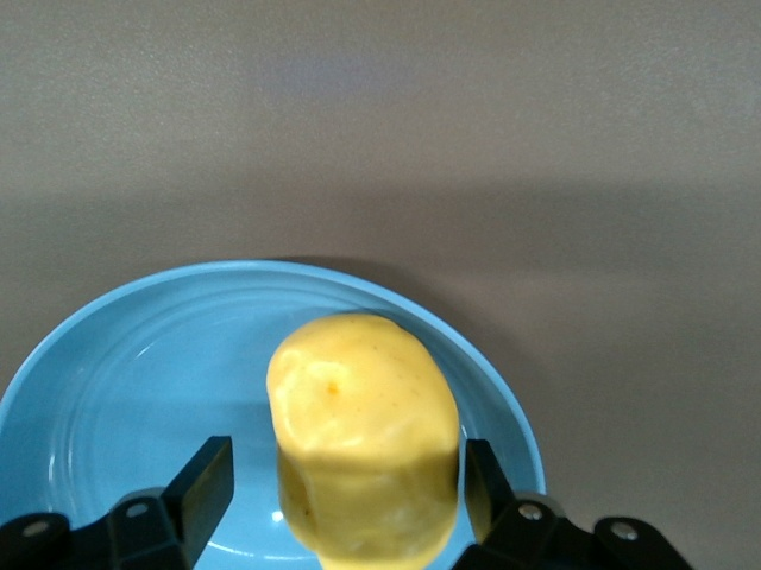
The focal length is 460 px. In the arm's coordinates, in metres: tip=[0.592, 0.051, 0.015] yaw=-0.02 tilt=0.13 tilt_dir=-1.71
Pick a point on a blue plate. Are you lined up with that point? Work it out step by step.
Blue plate: at (155, 368)
Going straight down, the gripper lands at: (353, 454)
Gap right in the image ~ -0.074 m
Gap up in the image ~ 0.029 m
Image right, in the arm's axes = (cos(yaw), sin(yaw)) = (cos(-0.02), sin(-0.02)) = (1.000, -0.020)
Image up, in the arm's axes = (-sin(yaw), cos(yaw)) = (0.020, 1.000)
Move = gap right * image right + gap up * image up = -0.074 * (1.000, -0.020) + 0.029 * (0.020, 1.000) = (-0.073, 0.030) m
Goal = tip + move = (0.592, 0.051) + (-0.073, 0.030) = (0.519, 0.081) m
Length of the move = sqrt((-0.073)**2 + 0.030**2) = 0.079 m
Lined up (within 0.02 m)? 0.079 >= 0.02, so no
